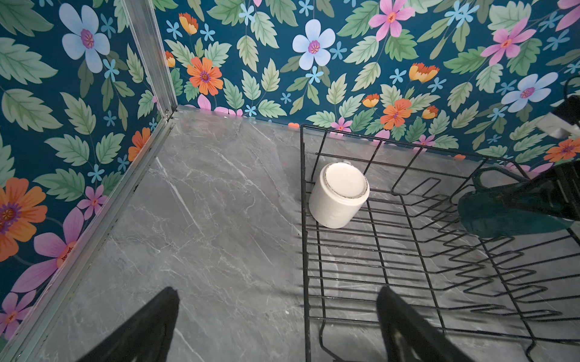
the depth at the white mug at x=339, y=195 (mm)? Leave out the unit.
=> 308
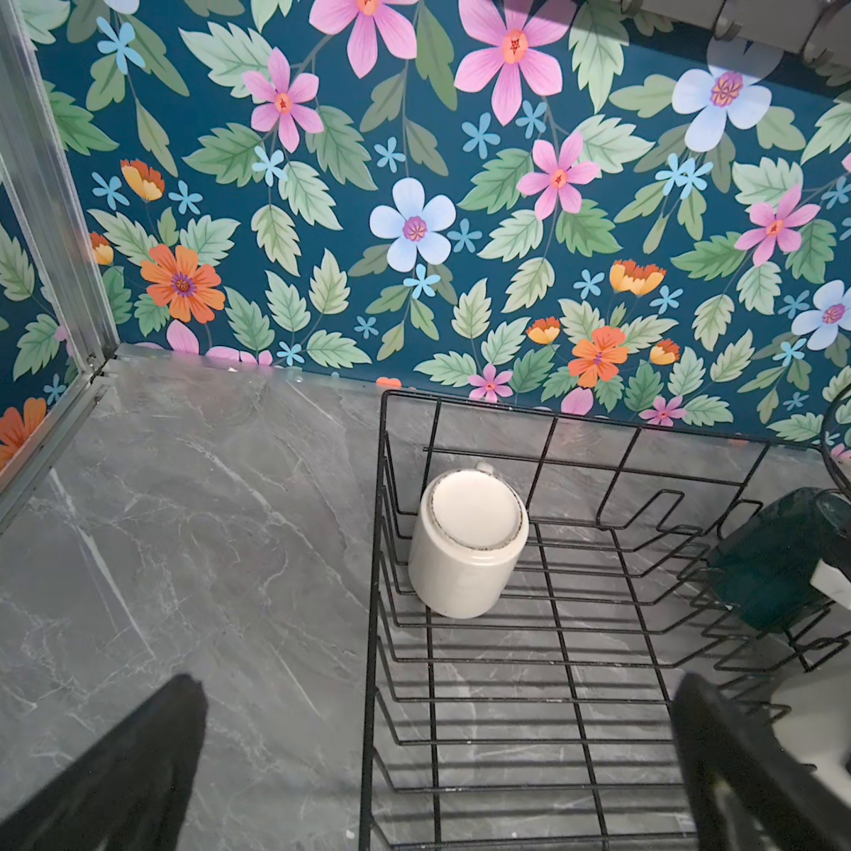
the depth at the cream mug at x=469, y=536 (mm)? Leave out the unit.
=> 336
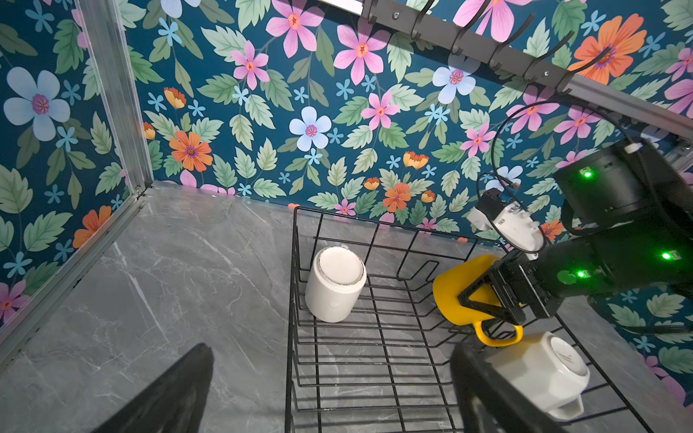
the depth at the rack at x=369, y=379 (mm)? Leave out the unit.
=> 355
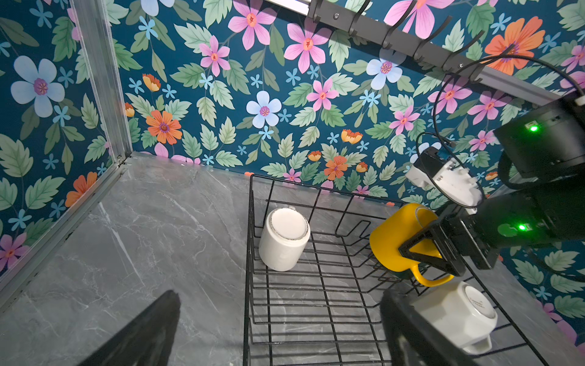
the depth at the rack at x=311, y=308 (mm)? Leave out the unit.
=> 373
